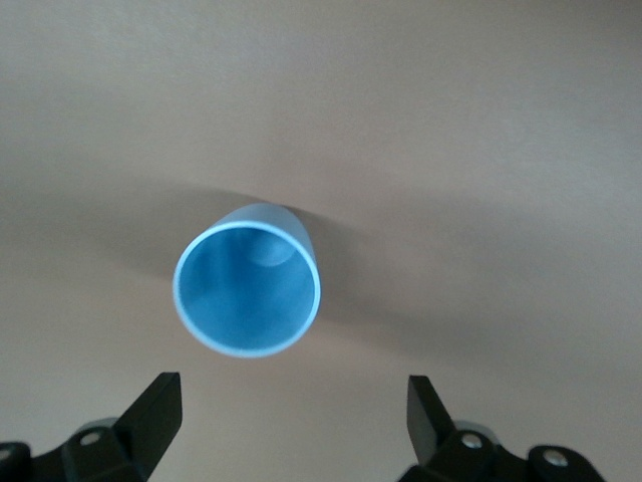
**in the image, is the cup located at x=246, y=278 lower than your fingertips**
No.

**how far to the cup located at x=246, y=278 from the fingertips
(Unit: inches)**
Around 5.5 inches, I'd say.

